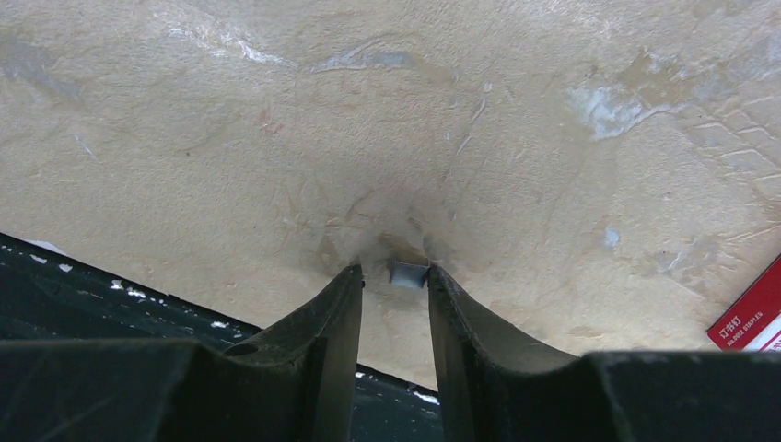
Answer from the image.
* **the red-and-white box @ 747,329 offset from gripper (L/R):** Right by 13.5 cm.
